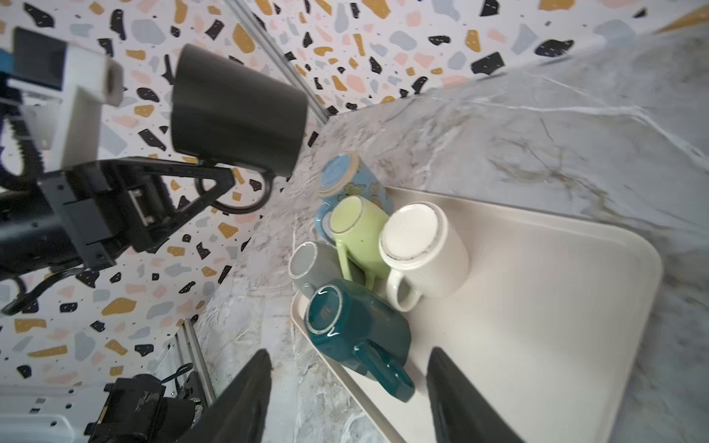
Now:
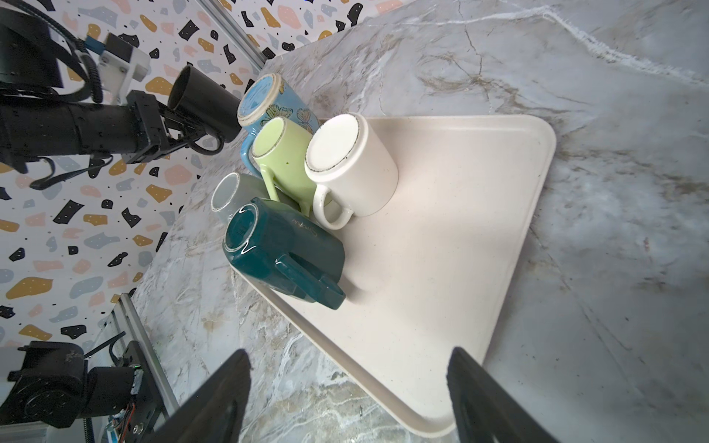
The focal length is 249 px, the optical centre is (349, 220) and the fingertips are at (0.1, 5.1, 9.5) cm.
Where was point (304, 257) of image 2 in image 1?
[377, 342]
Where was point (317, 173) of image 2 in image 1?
[394, 260]
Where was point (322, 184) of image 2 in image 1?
[398, 271]
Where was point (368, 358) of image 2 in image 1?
out of view
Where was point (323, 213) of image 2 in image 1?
[396, 296]
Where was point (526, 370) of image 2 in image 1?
out of view
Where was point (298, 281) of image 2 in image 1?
[371, 370]
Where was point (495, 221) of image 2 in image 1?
[589, 340]
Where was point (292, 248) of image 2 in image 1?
[368, 334]
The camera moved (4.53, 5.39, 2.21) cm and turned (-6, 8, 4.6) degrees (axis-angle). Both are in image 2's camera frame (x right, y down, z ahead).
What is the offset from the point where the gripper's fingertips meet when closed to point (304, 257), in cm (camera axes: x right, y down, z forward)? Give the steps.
Same point in image 1: (377, 342)
Lens distortion: small, but non-square pixels can throw off triangulation
Depth: about 24.2 cm
Right of the camera: about -4.4 cm
Down from the camera: about 3.4 cm
Offset = (right, down, depth) - fingertips = (-4.4, 3.4, 24.2) - (0.1, 5.1, 9.5) = (-4.5, -1.7, 14.7) cm
Would closing now pinch that exact spot? no
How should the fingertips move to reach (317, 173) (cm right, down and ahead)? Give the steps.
Same point in image 1: (394, 260)
Lens distortion: small, but non-square pixels can throw off triangulation
Depth: about 25.4 cm
Right of the camera: about -3.3 cm
Down from the camera: about -4.4 cm
Offset = (right, down, depth) - fingertips = (-3.3, -4.4, 25.4) - (0.1, 5.1, 9.5) = (-3.4, -9.5, 15.9) cm
Would closing now pinch that exact spot? no
